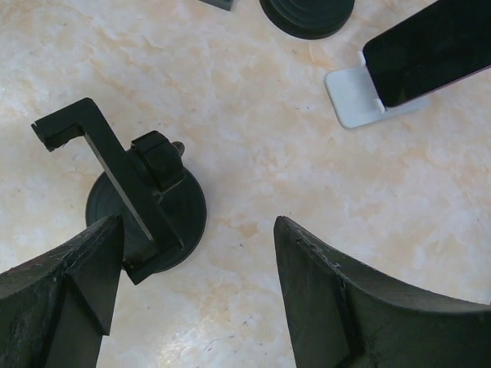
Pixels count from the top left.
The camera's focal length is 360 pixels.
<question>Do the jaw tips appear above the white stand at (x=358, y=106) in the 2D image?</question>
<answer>no</answer>
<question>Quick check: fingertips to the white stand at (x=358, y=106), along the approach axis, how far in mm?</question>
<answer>224</answer>
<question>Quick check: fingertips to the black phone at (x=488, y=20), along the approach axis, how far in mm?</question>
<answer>191</answer>
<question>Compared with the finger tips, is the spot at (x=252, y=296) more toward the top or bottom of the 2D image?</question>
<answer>bottom</answer>
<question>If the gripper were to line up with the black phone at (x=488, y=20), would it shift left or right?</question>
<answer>right</answer>
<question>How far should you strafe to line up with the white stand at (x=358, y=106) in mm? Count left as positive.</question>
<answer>-171</answer>
